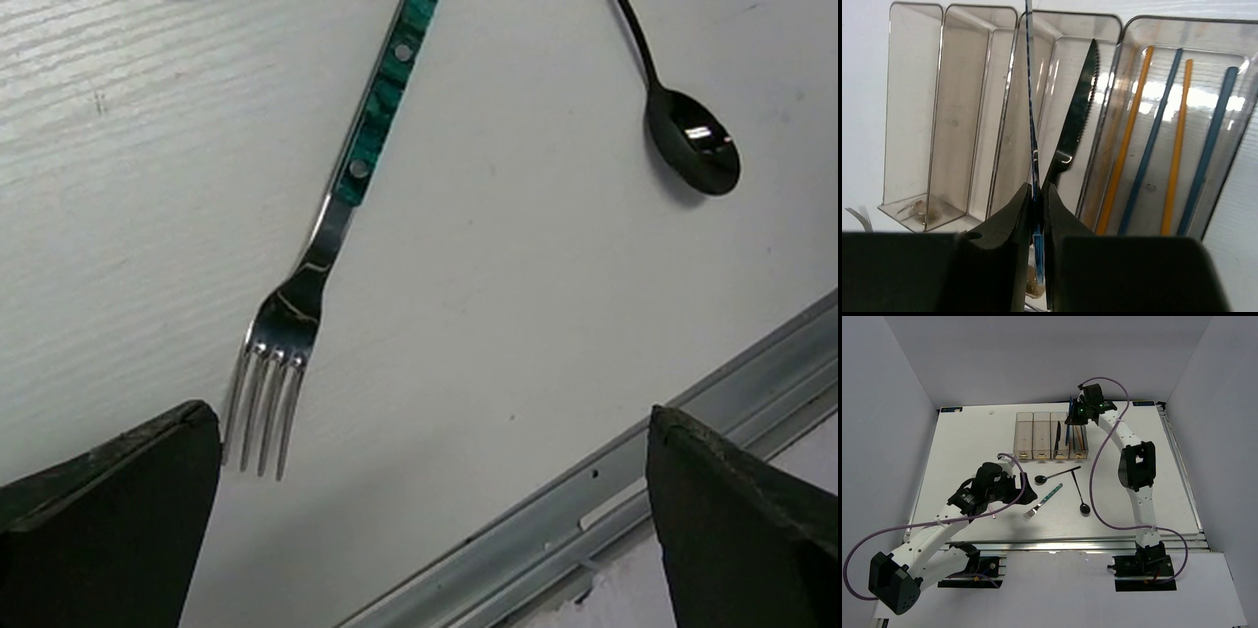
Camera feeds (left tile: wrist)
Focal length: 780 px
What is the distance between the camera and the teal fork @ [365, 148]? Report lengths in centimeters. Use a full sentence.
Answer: The teal fork @ [365, 148] sits 27.6cm from the camera.
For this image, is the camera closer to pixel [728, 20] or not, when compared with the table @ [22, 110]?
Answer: No.
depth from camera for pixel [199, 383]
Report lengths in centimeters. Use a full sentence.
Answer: Pixel [199, 383] appears at a camera distance of 26.6cm.
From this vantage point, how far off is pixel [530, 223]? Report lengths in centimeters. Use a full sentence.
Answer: The distance between the lens and pixel [530, 223] is 32.1cm.
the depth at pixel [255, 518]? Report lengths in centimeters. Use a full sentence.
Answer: The estimated depth of pixel [255, 518] from the camera is 27.7cm.
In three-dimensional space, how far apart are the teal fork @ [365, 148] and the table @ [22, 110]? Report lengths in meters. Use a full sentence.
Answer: The actual distance between the teal fork @ [365, 148] and the table @ [22, 110] is close to 0.107m.
